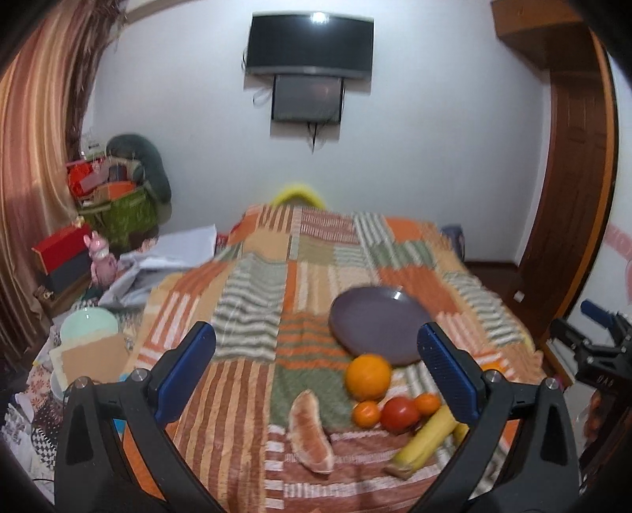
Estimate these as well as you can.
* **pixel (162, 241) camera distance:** 0.878 m
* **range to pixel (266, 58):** 1.022 m
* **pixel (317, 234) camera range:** 0.697 m
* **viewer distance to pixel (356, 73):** 1.091 m
